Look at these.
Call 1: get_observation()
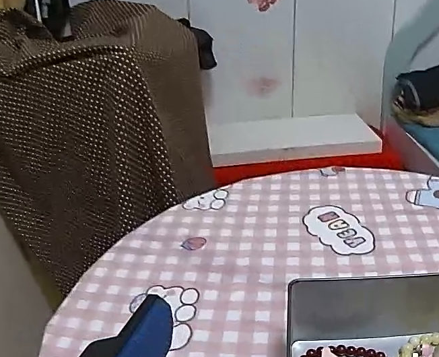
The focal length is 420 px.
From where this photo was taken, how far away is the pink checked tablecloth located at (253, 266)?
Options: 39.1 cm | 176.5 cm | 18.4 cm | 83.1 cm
39.1 cm
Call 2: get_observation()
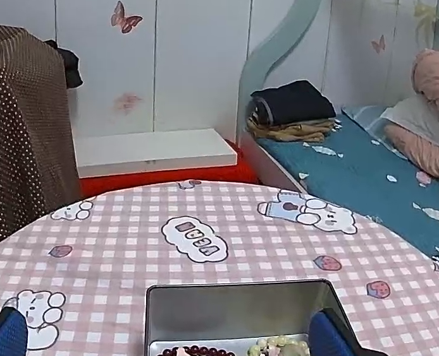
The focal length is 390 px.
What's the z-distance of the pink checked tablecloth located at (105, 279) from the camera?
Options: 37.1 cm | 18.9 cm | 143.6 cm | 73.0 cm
37.1 cm
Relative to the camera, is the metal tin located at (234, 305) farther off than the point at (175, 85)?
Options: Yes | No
No
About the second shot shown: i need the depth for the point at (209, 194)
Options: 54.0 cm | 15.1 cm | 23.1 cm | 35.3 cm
54.0 cm
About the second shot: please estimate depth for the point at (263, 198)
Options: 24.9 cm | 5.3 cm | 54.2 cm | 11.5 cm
54.2 cm
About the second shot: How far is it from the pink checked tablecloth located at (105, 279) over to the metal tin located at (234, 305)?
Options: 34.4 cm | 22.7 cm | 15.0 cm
15.0 cm
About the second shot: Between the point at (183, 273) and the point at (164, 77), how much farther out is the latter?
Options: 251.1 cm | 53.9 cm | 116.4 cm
116.4 cm
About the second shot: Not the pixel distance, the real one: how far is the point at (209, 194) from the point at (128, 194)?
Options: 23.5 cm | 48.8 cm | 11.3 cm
11.3 cm
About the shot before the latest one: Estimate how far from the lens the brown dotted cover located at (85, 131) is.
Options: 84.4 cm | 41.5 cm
84.4 cm
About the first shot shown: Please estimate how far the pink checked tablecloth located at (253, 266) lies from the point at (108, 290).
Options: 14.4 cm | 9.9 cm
14.4 cm
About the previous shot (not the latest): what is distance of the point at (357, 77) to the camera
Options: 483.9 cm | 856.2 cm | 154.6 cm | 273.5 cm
154.6 cm
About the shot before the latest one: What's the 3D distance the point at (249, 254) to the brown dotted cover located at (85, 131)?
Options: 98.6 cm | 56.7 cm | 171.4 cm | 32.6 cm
56.7 cm
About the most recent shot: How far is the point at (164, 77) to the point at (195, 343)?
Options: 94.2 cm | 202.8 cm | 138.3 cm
138.3 cm
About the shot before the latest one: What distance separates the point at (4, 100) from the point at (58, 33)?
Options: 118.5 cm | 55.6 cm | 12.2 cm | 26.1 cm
55.6 cm
